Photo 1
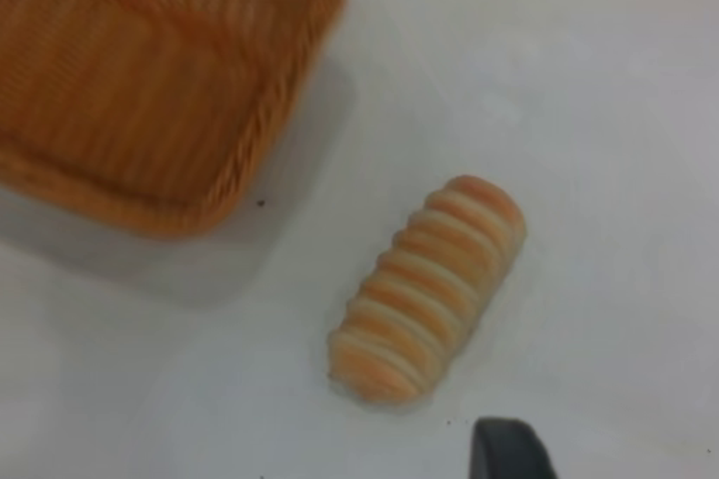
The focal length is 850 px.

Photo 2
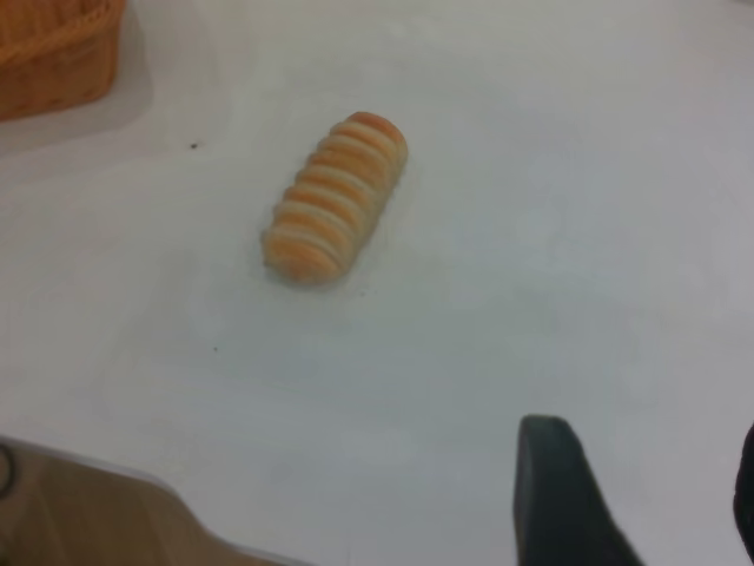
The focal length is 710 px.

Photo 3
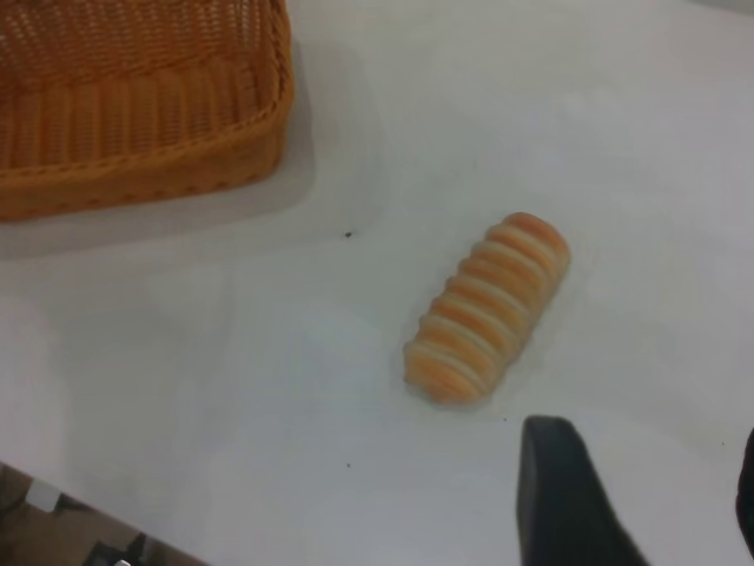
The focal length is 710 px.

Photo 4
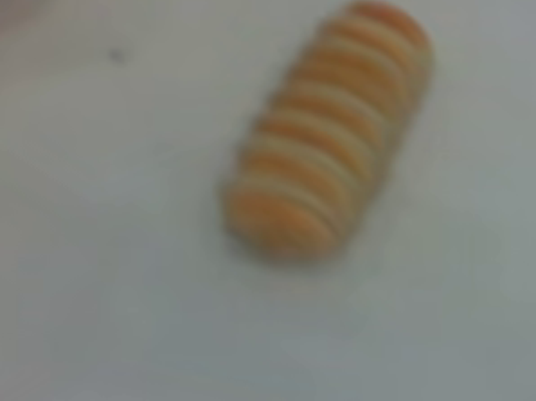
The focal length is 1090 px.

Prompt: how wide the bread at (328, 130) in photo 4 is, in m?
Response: 0.064

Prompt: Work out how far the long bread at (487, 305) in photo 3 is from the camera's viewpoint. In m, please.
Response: 0.453

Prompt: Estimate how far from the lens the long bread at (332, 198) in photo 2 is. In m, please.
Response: 0.477

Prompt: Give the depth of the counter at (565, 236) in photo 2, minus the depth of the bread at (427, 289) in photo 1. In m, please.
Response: 0.078

